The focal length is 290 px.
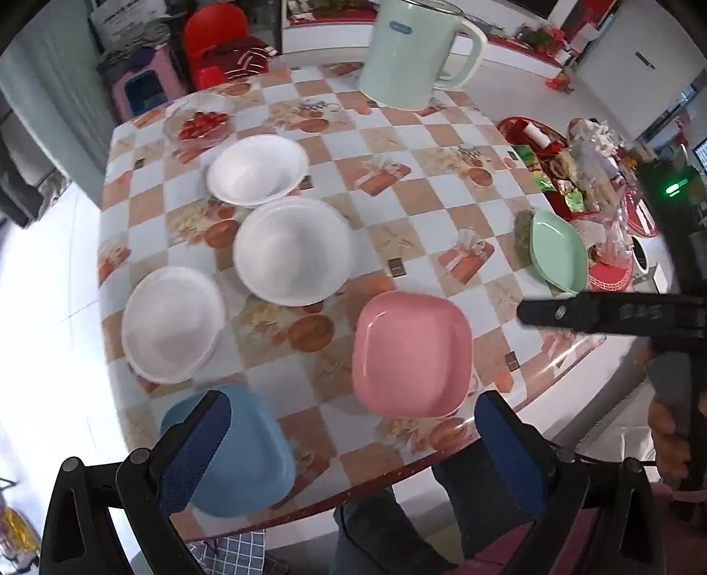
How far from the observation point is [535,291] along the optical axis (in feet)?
1.291

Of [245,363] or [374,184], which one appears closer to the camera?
[245,363]

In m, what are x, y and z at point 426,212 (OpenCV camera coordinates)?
(0.106, -0.111, 0.403)

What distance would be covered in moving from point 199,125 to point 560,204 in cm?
95.1

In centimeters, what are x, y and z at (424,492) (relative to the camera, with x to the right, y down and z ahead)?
(24.4, 68.9, 77.9)

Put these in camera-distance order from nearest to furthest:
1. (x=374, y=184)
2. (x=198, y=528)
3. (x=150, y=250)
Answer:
(x=198, y=528), (x=150, y=250), (x=374, y=184)

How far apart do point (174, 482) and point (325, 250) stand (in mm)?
309

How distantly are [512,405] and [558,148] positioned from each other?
1.089 m

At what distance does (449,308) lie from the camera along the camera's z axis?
1.096ft

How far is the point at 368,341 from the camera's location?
315 mm

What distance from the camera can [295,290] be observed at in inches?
12.96

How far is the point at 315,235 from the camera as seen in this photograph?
35.5 centimetres

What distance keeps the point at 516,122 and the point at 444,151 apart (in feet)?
2.511

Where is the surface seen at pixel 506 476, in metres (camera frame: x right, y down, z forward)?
(0.052, 0.062, 0.072)

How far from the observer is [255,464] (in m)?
0.239

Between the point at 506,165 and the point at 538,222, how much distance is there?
0.457ft

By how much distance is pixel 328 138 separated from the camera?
426 millimetres

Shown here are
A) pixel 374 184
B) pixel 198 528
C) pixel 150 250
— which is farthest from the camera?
pixel 374 184

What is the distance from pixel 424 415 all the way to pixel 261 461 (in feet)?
0.601

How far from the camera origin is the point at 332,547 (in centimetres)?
63.5

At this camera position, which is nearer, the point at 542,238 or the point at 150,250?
the point at 150,250

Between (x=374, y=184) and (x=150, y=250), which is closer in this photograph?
(x=150, y=250)

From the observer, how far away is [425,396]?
0.303m
